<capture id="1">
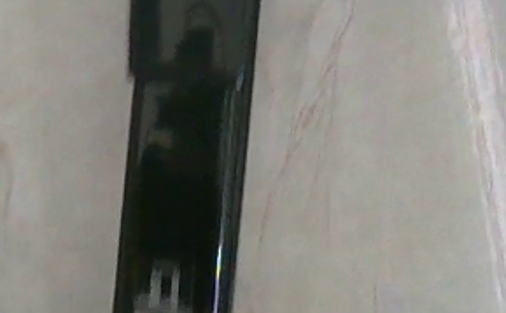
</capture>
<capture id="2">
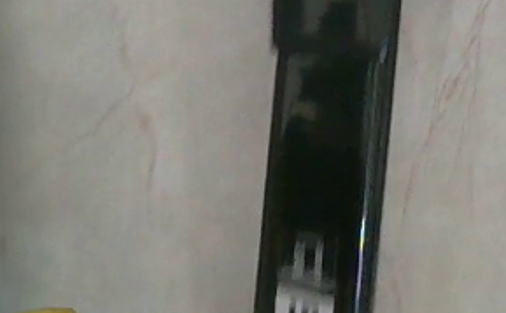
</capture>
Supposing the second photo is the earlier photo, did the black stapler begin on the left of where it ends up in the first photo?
no
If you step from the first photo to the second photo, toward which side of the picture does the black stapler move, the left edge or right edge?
right edge
